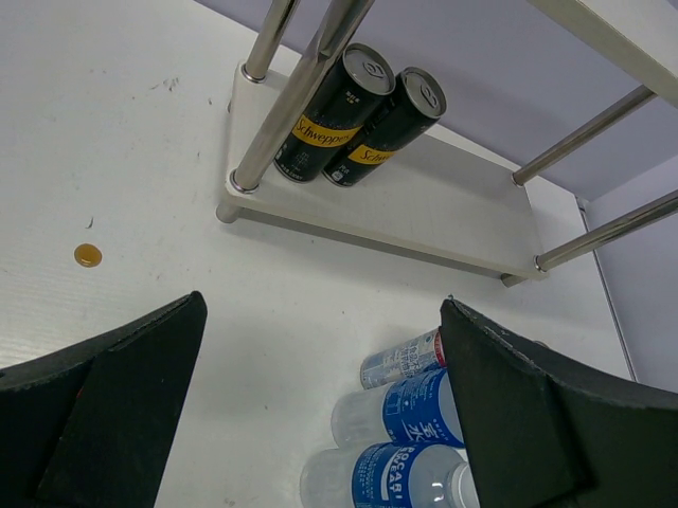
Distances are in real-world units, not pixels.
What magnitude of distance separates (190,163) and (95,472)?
1.407 ft

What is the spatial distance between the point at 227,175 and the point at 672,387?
86.3 cm

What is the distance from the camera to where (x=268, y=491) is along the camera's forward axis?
371mm

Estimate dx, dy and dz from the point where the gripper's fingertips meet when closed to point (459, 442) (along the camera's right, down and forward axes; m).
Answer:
(0.093, 0.116, 0.146)

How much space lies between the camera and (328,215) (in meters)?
0.452

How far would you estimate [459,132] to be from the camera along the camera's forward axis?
78.8 cm

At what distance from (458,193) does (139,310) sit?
0.435m

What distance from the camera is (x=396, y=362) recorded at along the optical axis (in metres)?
0.431

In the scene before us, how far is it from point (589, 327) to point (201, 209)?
2.275 feet

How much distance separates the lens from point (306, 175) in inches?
17.29

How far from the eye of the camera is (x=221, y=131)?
508mm

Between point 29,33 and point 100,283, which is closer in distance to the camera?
point 100,283

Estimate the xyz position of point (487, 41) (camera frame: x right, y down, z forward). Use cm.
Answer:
(22.8, -32.7, 62.3)

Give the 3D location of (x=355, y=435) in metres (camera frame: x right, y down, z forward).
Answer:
(0.018, 0.178, 0.411)

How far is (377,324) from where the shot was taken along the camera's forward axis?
50.8cm

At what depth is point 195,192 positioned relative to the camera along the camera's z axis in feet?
1.500

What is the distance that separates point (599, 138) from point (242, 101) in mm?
703

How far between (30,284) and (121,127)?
7.57 inches

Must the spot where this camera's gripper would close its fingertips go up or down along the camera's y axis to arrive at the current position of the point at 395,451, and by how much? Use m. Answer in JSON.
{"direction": "down", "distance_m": 0.127}

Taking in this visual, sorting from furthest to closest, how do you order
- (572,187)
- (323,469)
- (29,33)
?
1. (572,187)
2. (29,33)
3. (323,469)

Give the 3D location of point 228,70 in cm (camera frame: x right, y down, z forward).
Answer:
(-14.7, -25.1, 55.4)

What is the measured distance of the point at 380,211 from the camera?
19.53 inches

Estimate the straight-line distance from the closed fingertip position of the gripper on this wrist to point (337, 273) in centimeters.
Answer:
35.9

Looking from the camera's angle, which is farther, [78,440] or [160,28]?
[160,28]

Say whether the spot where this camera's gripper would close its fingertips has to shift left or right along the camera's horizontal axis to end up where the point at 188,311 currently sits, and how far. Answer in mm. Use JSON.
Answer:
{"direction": "left", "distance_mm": 43}

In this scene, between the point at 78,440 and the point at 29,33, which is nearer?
the point at 78,440

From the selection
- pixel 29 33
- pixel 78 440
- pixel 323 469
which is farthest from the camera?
pixel 29 33
